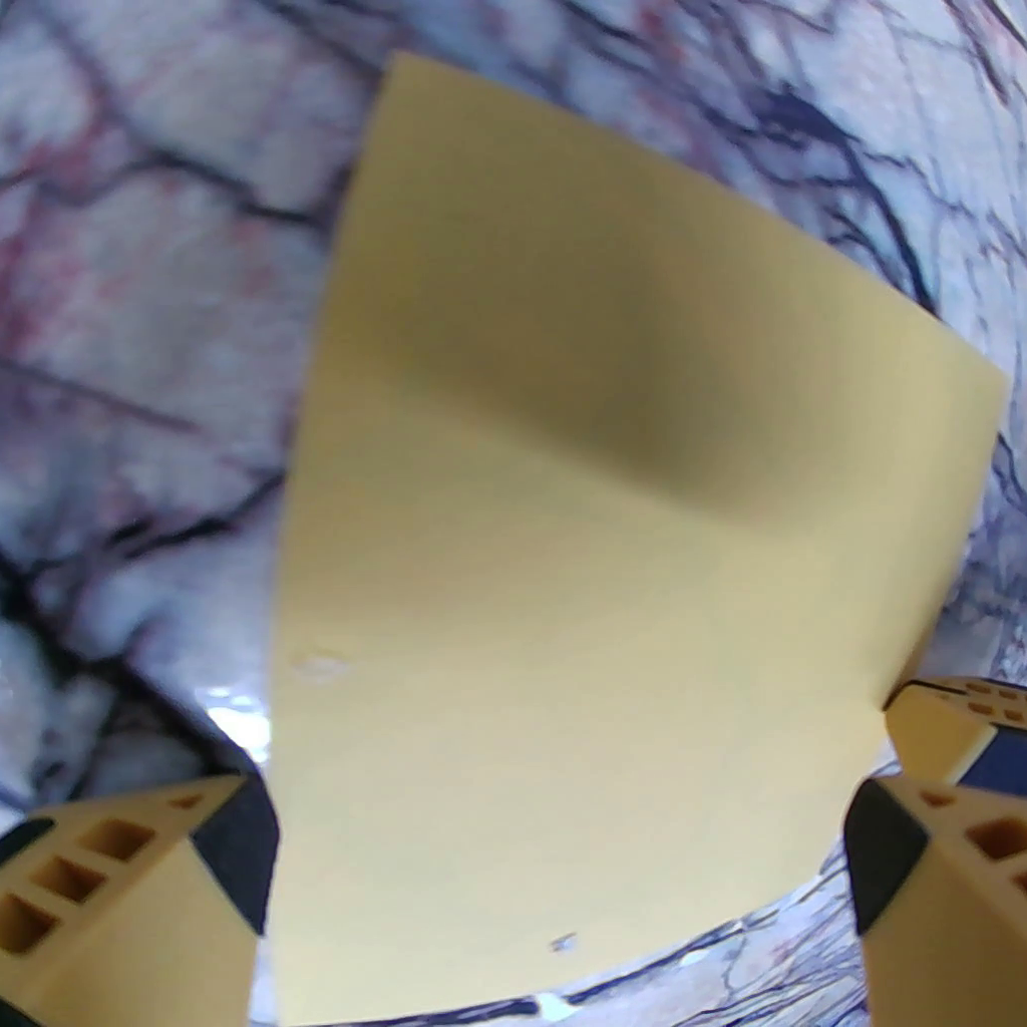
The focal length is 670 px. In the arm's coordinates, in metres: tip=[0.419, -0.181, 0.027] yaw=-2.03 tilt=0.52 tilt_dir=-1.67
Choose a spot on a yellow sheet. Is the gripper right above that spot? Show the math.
Yellow sheet: at (637, 479)
Spot straight below the gripper: (471, 734)
Offset right in the picture: about 0.031 m
Offset up in the picture: about 0.042 m
Picture right, in the arm's axes = (cos(yaw), sin(yaw)) = (cos(-2.03), sin(-2.03)) = (-0.443, -0.896)
Picture up, in the arm's axes = (-sin(yaw), cos(yaw)) = (0.896, -0.443)
Move = offset right * picture right + offset up * picture up = 0.031 * (-0.443, -0.896) + 0.042 * (0.896, -0.443) = (0.024, -0.046) m
Goal = tip + move = (0.419, -0.181) + (0.024, -0.046) = (0.443, -0.227) m
Length of the move = sqrt(0.024^2 + (-0.046)^2) = 0.052 m
Lined up (within 0.02 m)? 0.052 >= 0.02, so no
